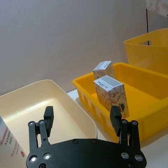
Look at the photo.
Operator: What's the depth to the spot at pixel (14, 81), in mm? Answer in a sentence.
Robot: The spot at pixel (14, 81) is at a depth of 430 millimeters.
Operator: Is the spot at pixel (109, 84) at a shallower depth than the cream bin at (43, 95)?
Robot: yep
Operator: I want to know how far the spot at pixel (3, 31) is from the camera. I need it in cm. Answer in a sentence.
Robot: The range from the camera to the spot at pixel (3, 31) is 37.5 centimeters.
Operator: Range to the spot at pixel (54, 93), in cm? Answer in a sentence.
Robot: Measured from the camera, the spot at pixel (54, 93) is 45.4 centimeters away.
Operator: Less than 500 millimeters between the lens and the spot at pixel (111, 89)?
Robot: yep
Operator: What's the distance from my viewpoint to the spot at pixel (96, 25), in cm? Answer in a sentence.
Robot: The range from the camera to the spot at pixel (96, 25) is 48.1 centimeters.
